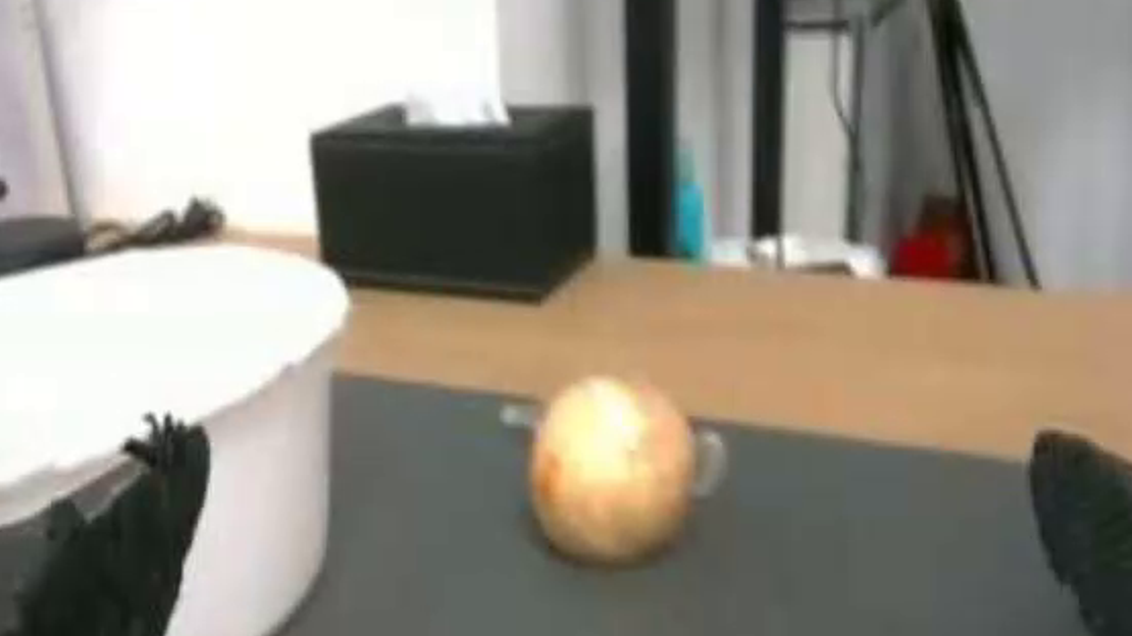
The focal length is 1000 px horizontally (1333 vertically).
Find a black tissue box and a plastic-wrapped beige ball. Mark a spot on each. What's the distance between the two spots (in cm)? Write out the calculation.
Black tissue box: at (453, 200), depth ~ 75.1 cm
Plastic-wrapped beige ball: at (610, 471), depth ~ 42.9 cm
Offset in the image plane ~ 17.9 cm
Depth offset = 75.1 - 42.9 = 32.2 cm
Straight-line distance = sqrt(offset in the image plane**2 + depth offset**2) = sqrt(17.9**2 + 32.2**2) = 36.8 cm
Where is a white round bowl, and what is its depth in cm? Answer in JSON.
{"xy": [52, 398], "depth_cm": 50.2}
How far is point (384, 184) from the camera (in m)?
0.77
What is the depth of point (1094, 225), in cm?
266.1
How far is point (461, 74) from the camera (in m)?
0.86
